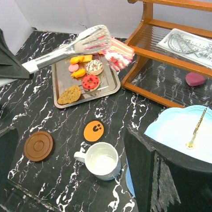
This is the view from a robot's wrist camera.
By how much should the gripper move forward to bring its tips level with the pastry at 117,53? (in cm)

22.1 cm

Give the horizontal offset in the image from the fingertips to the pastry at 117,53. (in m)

0.081 m to the right

